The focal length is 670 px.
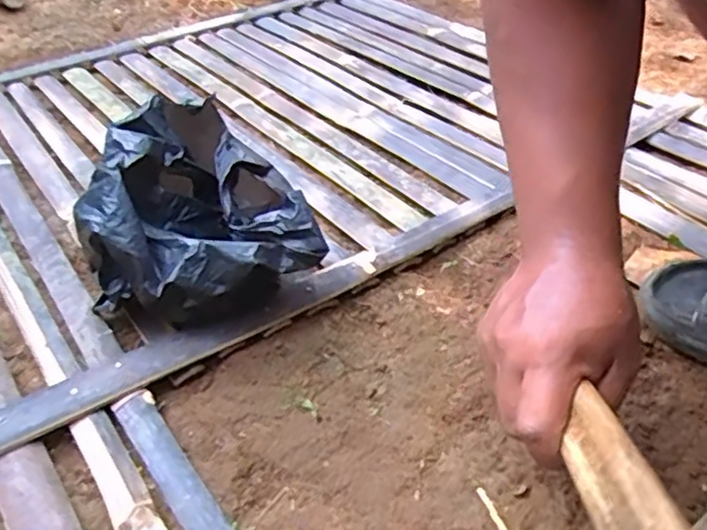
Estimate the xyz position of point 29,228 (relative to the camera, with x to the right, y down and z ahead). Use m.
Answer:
(-0.318, -0.036, 0.648)

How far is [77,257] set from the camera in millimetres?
638

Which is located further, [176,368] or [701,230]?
[701,230]

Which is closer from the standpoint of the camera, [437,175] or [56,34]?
[437,175]

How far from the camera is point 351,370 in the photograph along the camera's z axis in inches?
20.43

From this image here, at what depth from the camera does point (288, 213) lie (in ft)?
1.679

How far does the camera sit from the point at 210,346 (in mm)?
520

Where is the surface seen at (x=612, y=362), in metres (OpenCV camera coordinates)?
(0.142, 0.053, 0.373)

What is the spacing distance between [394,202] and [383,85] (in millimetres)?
296

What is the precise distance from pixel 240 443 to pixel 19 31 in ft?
3.425

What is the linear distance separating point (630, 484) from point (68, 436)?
1.201 ft

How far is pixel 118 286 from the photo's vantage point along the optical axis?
1.656 ft

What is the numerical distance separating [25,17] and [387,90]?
0.798m

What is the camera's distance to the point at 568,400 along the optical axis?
13.94 inches

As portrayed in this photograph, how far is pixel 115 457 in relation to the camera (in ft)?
1.463

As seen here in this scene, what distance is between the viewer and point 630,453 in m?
0.303

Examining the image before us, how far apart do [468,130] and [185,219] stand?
40.1cm

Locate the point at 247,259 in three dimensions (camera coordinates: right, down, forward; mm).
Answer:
(-78, -4, 488)

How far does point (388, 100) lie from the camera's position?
2.870 feet

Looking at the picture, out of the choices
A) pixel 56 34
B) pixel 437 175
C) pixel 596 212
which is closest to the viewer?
pixel 596 212

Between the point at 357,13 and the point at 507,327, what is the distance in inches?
35.40

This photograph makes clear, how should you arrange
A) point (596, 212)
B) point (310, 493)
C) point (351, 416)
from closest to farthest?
point (596, 212), point (310, 493), point (351, 416)

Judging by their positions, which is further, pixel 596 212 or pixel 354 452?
pixel 354 452
